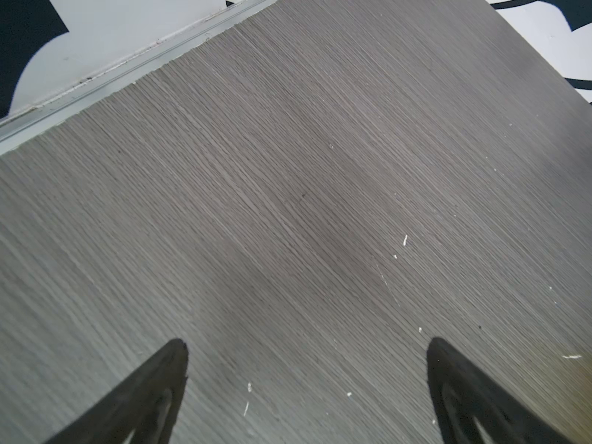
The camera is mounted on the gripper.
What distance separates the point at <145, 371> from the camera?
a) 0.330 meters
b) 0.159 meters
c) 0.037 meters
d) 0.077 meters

d

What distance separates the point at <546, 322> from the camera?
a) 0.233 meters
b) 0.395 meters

a

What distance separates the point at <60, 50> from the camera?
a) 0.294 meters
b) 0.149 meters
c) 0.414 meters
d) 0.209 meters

d

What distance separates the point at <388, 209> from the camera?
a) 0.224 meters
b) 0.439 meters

a

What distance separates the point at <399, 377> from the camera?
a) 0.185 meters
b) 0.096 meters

a

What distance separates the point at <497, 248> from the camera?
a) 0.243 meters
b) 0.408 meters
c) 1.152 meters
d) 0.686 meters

a

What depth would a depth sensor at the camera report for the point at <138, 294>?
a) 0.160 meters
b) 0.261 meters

a

